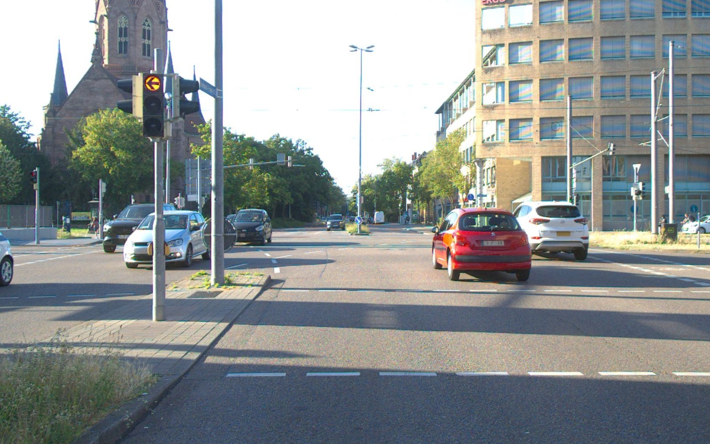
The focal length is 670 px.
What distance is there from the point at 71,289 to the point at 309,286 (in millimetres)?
4865

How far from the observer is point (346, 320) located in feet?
30.1

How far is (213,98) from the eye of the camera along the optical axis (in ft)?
42.4

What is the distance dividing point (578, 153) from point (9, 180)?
1948 inches

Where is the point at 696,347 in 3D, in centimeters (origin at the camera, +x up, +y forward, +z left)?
(-133, 743, -382)

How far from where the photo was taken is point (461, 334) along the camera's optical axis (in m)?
8.13

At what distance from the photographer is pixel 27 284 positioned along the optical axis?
1512 cm

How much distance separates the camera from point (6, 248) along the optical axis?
14.6 meters

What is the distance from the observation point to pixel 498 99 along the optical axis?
65.2 meters

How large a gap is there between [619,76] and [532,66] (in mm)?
7957

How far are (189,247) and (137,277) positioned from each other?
266 centimetres

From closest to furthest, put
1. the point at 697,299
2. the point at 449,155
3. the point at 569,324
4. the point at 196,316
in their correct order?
the point at 569,324, the point at 196,316, the point at 697,299, the point at 449,155

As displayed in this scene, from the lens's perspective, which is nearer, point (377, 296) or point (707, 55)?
point (377, 296)

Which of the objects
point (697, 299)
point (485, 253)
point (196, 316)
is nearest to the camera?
point (196, 316)

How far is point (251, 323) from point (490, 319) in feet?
10.6

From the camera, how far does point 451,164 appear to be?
77.4 meters

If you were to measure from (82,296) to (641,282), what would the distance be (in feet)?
36.0

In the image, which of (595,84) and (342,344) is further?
(595,84)

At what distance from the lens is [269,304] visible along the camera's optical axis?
419 inches

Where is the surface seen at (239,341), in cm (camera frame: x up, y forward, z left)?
(-132, 785, 133)

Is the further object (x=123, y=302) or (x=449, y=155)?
(x=449, y=155)

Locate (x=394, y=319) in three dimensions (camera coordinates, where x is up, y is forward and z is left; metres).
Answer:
(-1.28, 9.29, -0.55)

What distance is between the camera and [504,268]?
42.7 ft
